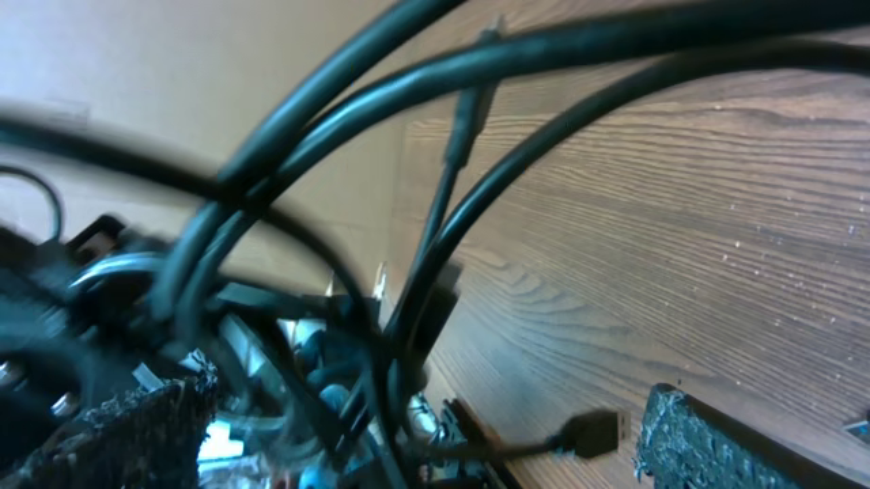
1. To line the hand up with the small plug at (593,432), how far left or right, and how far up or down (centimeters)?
Right 12.8 centimeters; down 21.3 centimeters.
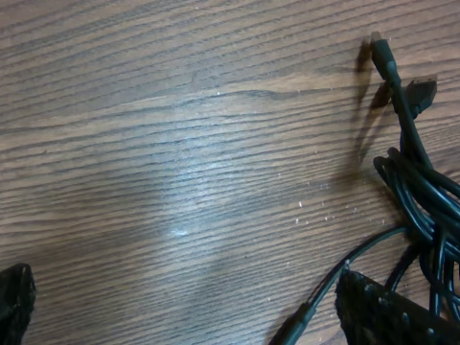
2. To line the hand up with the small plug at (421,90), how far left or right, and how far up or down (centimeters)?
Right 15.1 centimeters; up 3.2 centimeters.
